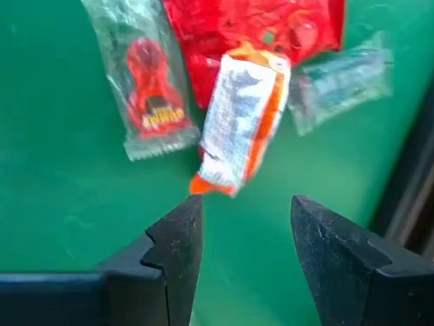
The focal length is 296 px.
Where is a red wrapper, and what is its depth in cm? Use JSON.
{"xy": [247, 28], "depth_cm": 14.3}
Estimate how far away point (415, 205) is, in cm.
22.3
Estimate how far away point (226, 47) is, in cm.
14.3
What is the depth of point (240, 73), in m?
0.142
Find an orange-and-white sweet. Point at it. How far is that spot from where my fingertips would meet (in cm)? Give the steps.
Where the fingertips would meet: pixel (254, 210), depth ≈ 10.9 cm
Orange-and-white sweet: pixel (242, 119), depth ≈ 14.9 cm
Forward = object depth - fingertip depth = 14.9 - 10.9 = 4.0 cm
Right of the fingertips ≈ -0.2 cm
Down from the fingertips ≈ -3.9 cm
Straight-line distance = √(forward² + right² + down²) = √(4.0² + (-0.2)² + (-3.9)²) = 5.6 cm
